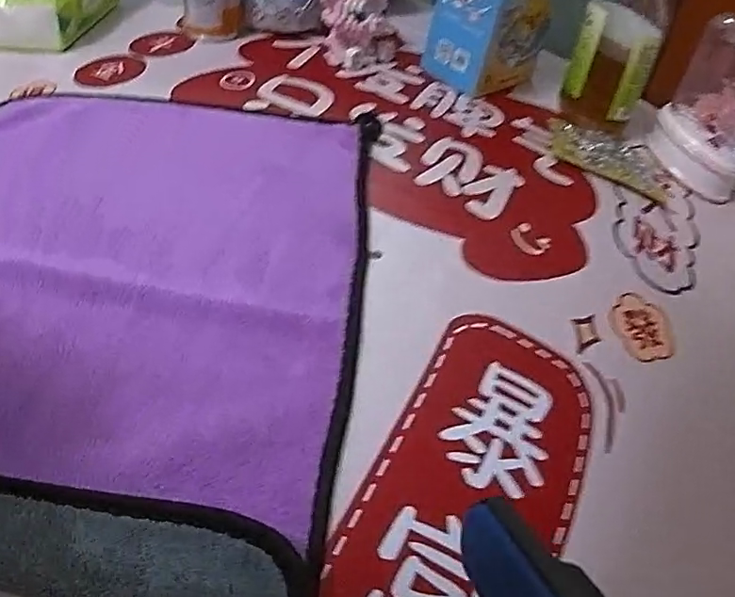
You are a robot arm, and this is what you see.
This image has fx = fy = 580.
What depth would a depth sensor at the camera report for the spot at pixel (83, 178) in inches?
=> 12.3
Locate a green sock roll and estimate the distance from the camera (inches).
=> no green sock roll in view
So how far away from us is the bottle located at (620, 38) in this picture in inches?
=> 17.1
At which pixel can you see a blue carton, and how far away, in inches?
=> (488, 0), 16.8 inches
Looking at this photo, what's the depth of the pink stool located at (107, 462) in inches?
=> pink stool not found
